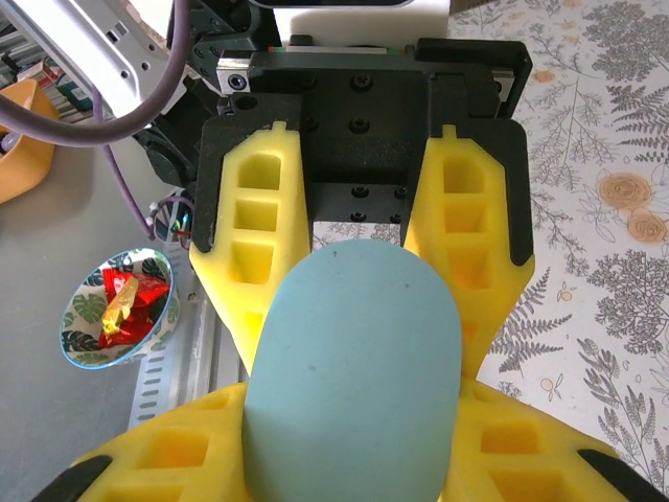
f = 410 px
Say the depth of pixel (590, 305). approximately 0.312 m
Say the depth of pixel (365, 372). approximately 0.075 m
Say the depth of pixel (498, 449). approximately 0.065 m
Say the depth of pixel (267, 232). approximately 0.100 m
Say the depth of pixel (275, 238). approximately 0.099 m
